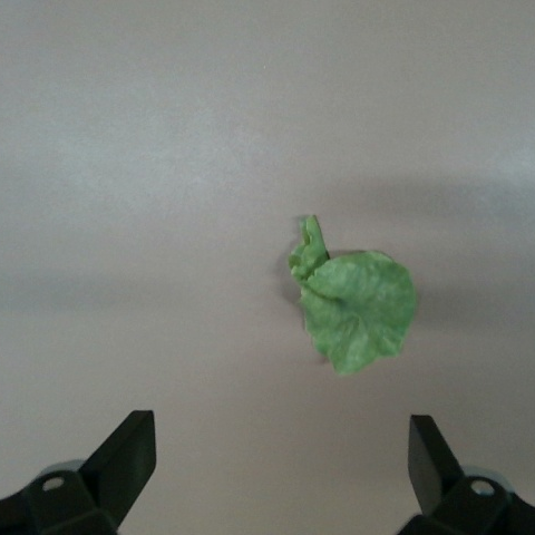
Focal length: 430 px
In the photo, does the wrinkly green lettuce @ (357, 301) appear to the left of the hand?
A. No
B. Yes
A.
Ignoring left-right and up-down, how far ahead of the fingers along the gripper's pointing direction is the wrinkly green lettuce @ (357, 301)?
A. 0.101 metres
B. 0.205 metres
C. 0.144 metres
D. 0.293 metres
B.
